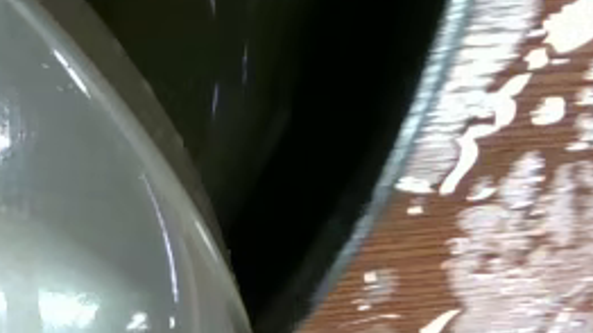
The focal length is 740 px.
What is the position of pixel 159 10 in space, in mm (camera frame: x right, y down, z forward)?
(-21, -24, 112)

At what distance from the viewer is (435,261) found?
0.160m

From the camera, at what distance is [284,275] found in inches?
5.63

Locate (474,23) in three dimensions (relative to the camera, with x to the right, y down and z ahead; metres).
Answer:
(0.029, -0.024, 0.123)

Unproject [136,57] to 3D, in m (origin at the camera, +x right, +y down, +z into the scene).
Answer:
(-0.026, -0.017, 0.116)

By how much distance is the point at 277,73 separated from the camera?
0.395 ft

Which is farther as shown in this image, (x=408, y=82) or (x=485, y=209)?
(x=485, y=209)

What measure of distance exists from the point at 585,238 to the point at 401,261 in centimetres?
4.0

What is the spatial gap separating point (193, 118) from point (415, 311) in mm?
76

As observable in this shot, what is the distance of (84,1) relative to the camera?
109 mm

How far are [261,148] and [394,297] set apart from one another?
0.187 ft

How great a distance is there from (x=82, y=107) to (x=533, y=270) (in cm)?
10.7

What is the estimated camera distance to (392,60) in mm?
118

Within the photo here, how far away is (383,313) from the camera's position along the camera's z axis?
0.170 m

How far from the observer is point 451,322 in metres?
0.176

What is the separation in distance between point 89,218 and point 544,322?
0.373 feet

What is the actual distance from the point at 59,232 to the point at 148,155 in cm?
2.3

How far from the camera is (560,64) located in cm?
13.1

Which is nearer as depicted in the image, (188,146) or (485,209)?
(188,146)

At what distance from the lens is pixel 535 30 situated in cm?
12.5
